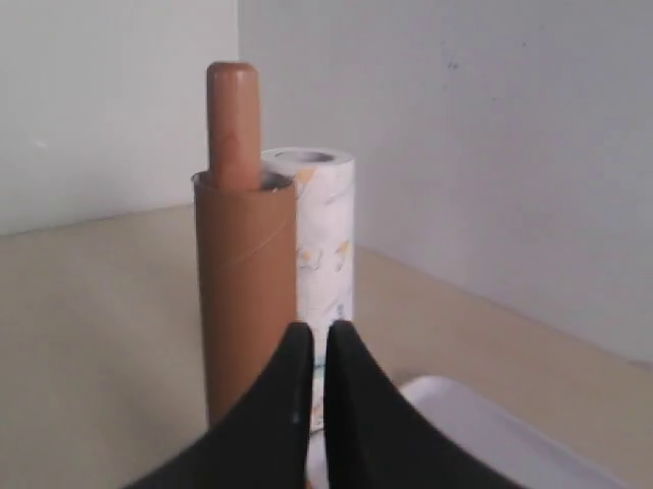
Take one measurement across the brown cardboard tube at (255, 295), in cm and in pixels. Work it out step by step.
Real size ≈ 4.7 cm
Edge pixels: (200, 298), (295, 293)
Size in pixels = sqrt((295 - 200)^2 + (298 - 293)^2) = 95 px
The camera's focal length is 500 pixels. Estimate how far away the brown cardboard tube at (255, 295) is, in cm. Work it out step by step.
Distance = focal length * real size / size in pixels = 500 * 4.7 / 95 = 24.7 cm
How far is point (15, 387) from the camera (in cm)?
50.2
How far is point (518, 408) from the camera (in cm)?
50.0
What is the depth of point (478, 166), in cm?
68.7
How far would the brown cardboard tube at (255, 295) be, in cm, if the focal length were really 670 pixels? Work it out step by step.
Distance = focal length * real size / size in pixels = 670 * 4.7 / 95 = 33.1 cm
